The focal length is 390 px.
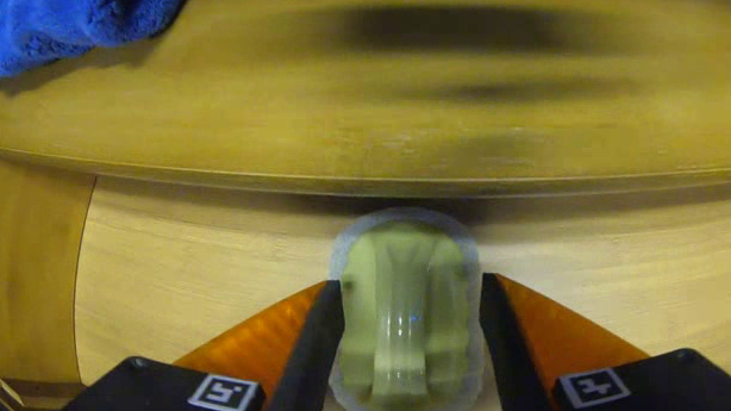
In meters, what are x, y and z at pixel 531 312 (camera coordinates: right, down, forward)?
(0.050, 0.041, 0.112)

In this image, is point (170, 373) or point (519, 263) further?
point (519, 263)

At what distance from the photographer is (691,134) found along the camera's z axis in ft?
0.286

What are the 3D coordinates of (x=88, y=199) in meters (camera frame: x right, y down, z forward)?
(-0.221, 0.008, 0.254)

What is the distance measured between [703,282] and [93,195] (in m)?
0.445

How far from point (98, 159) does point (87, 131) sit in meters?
0.018

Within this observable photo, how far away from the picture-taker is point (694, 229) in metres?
0.190

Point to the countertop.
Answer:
(474, 82)

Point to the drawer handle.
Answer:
[406, 322]

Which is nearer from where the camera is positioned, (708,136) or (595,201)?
(708,136)

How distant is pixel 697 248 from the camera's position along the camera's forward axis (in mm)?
187

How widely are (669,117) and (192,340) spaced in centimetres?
27.6

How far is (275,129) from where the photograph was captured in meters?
0.110

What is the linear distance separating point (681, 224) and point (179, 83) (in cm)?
28.9

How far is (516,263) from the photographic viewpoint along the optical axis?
0.207 meters

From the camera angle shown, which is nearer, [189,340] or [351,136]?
[351,136]

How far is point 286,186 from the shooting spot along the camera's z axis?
0.109 meters

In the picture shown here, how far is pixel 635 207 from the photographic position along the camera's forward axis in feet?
0.668

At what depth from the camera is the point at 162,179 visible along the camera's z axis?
4.68 inches
